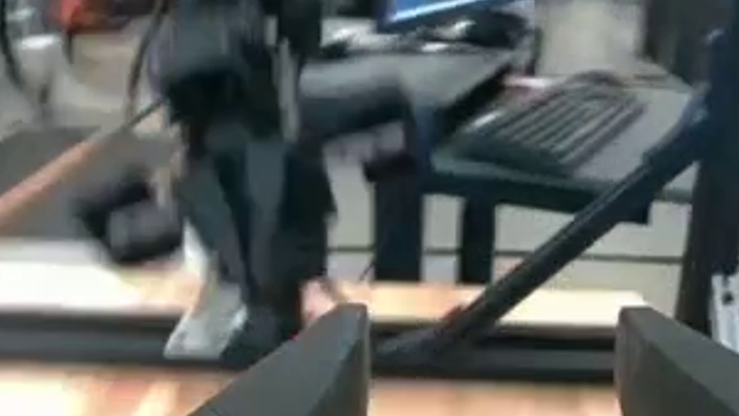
(1) Check whether the distance from the camera to the spot at pixel [641, 112] exceeds 70 centimeters.
Solution: yes
(2) Check whether the distance from the camera to the spot at pixel [240, 13] exceeds 30 centimeters.
Solution: yes
(3) Check whether the distance from the camera to the spot at pixel [429, 348] exceeds 200 centimeters.
Solution: no
(4) Check whether the distance from the camera to the spot at pixel [380, 215] exceeds 53 centimeters.
Solution: yes
(5) Check whether the distance from the camera to the spot at pixel [286, 387] exceeds 6.2 centimeters.
Solution: yes
